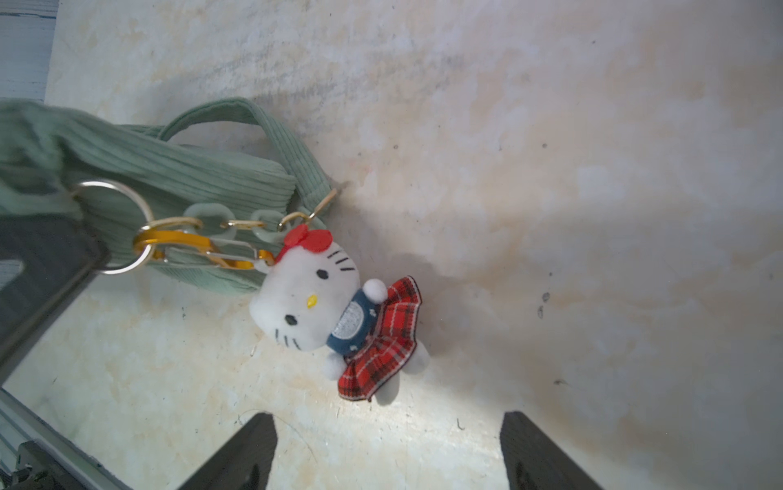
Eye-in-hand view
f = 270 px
The straight-line distance between the gripper tips and the plush cat keychain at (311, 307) is 5 centimetres.
